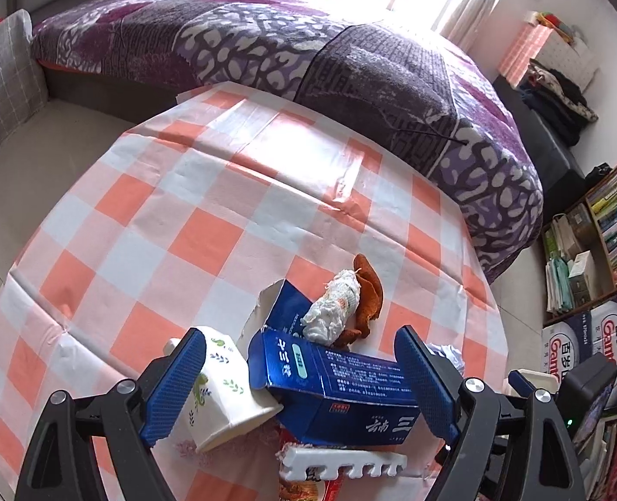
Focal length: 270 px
orange-and-white checked tablecloth position in the image: (201, 216)
nearest pick (pixel (467, 164), pixel (289, 332)): pixel (289, 332)
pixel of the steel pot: not in view
range the white notched foam strip at pixel (341, 465) to pixel (156, 224): 265 mm
long dark-blue cardboard box in view: true
